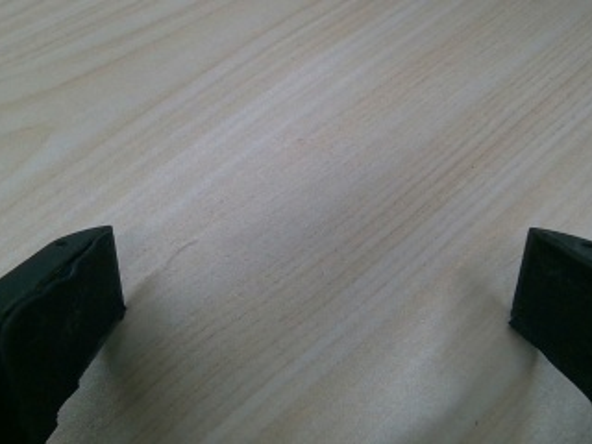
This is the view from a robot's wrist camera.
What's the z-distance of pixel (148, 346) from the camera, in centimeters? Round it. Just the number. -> 9
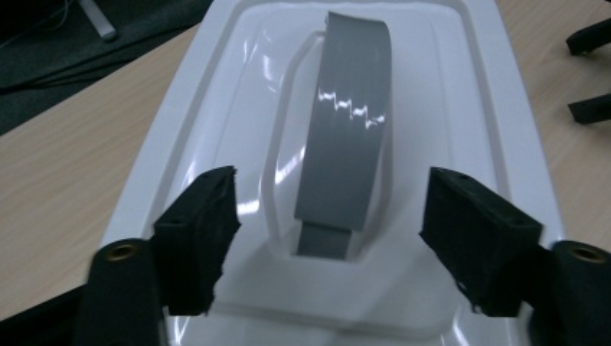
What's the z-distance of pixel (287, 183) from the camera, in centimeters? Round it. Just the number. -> 23
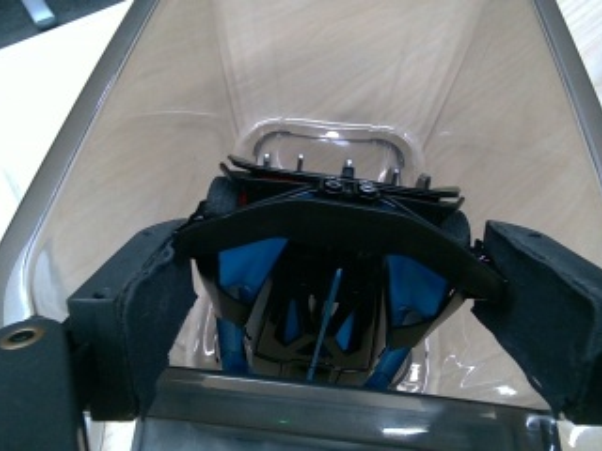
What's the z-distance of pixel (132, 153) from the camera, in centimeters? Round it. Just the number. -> 29
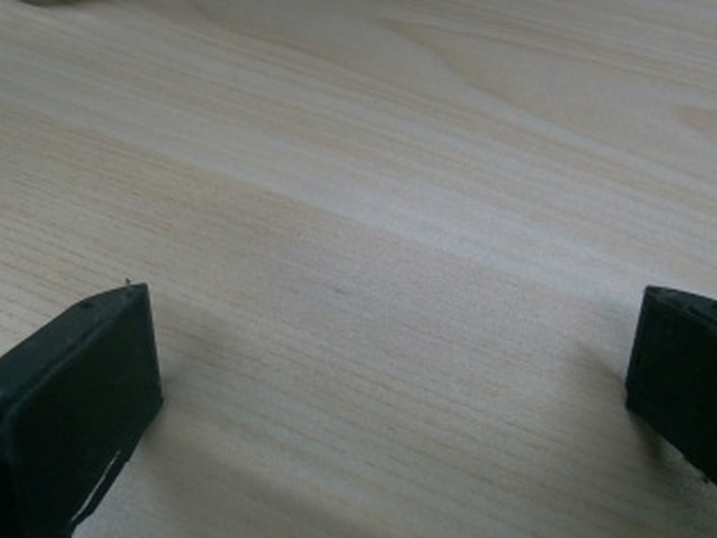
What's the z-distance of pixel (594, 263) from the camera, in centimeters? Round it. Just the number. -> 11
